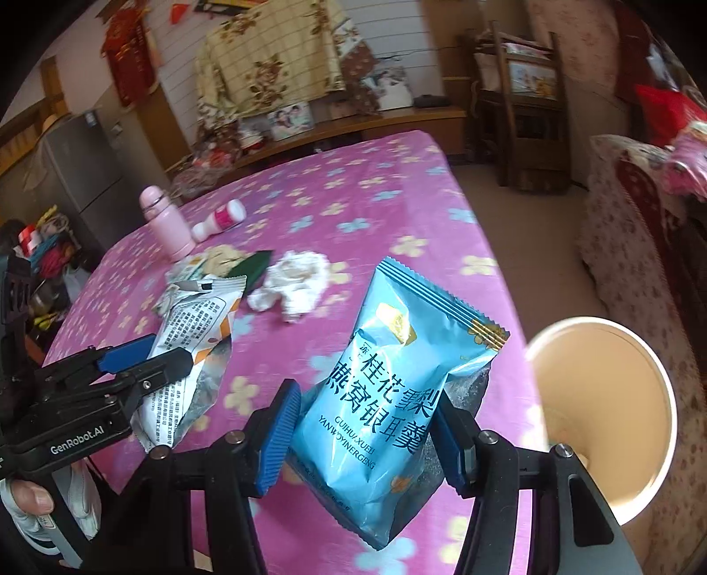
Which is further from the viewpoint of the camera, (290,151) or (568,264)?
(290,151)

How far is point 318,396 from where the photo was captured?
0.341ft

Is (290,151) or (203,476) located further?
(290,151)

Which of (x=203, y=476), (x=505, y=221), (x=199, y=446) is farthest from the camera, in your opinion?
(x=505, y=221)

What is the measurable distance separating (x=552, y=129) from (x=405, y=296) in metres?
1.567

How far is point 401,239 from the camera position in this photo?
31.0 cm

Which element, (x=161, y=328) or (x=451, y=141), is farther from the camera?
(x=451, y=141)

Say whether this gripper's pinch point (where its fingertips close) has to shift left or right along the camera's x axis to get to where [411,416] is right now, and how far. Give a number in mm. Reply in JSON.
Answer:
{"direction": "right", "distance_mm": 19}

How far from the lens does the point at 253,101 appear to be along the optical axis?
1.182 metres

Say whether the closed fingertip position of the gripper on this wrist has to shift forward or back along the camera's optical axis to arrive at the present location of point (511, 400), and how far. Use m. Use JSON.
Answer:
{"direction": "forward", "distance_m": 0.034}

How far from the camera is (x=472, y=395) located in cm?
11.1

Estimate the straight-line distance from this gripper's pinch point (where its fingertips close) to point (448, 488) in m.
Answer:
0.093

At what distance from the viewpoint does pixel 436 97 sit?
45.82 inches

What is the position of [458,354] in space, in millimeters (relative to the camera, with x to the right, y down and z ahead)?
(43, 18, 111)

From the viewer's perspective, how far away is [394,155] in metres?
0.529

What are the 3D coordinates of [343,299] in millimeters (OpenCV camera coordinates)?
(-14, -12, 267)

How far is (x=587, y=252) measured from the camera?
0.657 m

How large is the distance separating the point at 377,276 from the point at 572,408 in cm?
45.8

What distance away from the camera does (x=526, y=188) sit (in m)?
1.064

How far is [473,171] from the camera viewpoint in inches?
53.01

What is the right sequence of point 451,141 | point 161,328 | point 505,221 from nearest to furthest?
point 161,328 → point 505,221 → point 451,141

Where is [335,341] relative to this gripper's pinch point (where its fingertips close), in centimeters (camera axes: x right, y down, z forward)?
(-2.1, -1.1, 10.7)

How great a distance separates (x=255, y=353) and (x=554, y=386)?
449mm

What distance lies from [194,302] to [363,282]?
16.8 centimetres

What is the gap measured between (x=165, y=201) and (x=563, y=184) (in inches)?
63.67

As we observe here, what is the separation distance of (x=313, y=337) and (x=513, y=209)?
1186 mm

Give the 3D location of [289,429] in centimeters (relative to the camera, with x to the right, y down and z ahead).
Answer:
(-2.6, 4.5, 9.5)
